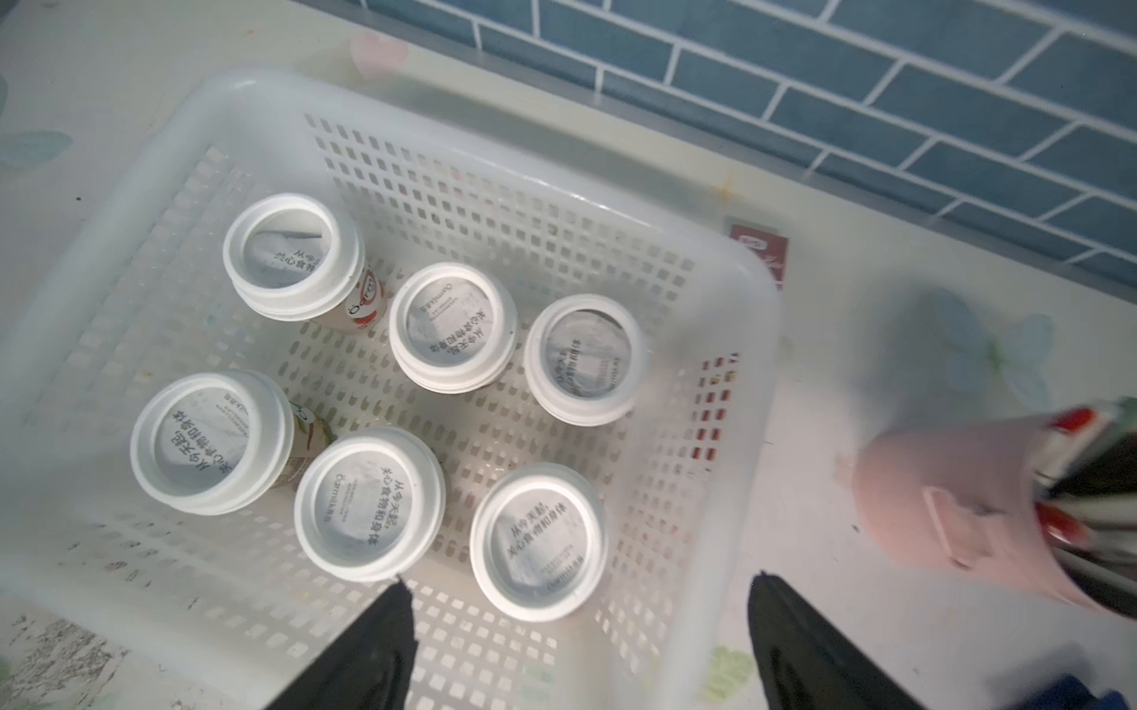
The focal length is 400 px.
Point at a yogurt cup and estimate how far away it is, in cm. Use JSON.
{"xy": [373, 486], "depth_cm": 21.0}
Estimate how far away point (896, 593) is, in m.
0.289
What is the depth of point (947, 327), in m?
0.341
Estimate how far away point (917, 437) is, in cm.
27.8
